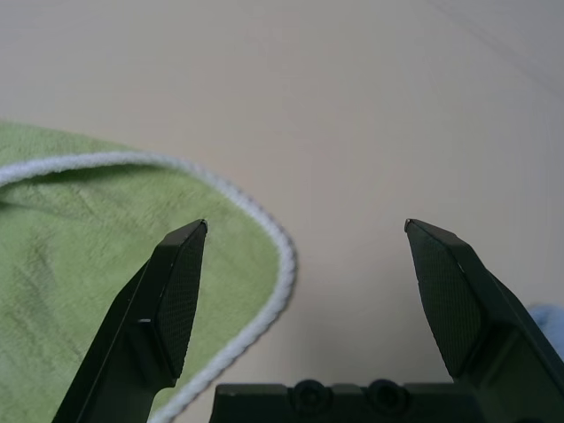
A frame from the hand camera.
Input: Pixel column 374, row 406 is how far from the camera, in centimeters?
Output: It's roughly 5.9 centimeters from the lens.
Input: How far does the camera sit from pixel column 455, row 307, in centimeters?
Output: I'd say 9.2 centimeters.
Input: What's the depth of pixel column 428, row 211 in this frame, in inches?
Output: Looks like 9.6 inches.
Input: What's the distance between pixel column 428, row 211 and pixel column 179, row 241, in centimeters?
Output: Roughly 19.5 centimeters.
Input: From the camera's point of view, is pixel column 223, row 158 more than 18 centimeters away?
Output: Yes.
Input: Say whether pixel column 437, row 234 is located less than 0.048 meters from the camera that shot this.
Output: No.
